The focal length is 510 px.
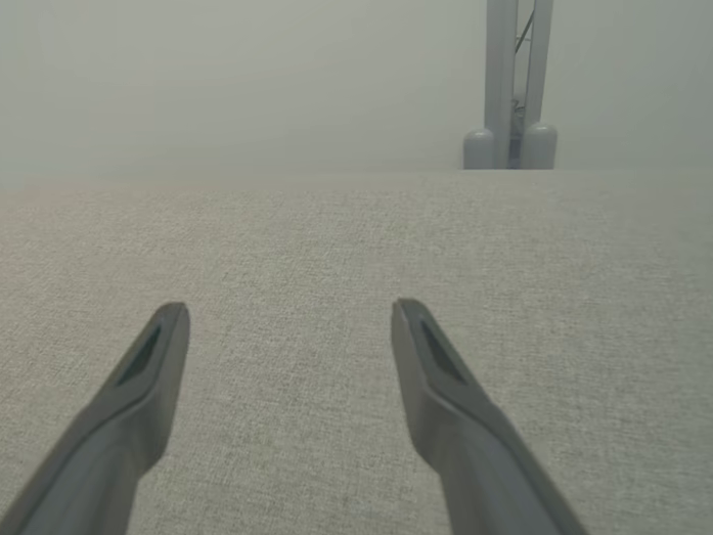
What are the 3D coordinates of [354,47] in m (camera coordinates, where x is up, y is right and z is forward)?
(0.278, -0.004, 0.647)

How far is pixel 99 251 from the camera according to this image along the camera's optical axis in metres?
0.339

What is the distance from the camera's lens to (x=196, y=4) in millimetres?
642

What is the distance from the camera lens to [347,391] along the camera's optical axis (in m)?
0.217

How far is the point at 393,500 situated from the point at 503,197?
0.219 m

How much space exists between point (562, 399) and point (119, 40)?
0.744 m

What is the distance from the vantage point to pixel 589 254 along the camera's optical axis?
0.277 m

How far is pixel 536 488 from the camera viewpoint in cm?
6.9

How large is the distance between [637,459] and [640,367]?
1.70 inches

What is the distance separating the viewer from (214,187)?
41.8 cm

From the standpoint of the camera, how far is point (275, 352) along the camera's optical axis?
0.782 ft

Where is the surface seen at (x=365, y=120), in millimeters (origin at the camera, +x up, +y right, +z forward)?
(203, 11, 709)

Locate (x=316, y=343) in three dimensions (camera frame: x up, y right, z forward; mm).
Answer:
(-36, -19, 242)

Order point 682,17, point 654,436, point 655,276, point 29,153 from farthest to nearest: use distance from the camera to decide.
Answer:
point 29,153 → point 682,17 → point 655,276 → point 654,436

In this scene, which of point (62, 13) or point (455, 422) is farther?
point (62, 13)

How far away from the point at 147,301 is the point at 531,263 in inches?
8.33

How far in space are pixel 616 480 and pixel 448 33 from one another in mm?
564

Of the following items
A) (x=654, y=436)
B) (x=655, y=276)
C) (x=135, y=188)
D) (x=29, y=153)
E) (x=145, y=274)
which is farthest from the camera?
(x=29, y=153)

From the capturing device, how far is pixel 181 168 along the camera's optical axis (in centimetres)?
80.9

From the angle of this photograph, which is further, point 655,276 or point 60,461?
point 655,276

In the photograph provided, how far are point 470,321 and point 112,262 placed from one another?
23.2 cm

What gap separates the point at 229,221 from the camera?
13.76 inches

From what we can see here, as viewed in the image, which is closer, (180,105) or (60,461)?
(60,461)
